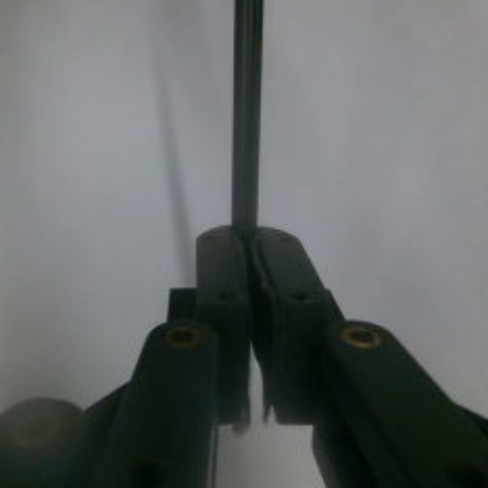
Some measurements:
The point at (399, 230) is 0cm above the table.
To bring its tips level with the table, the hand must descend 6cm.
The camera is 17cm above the table.
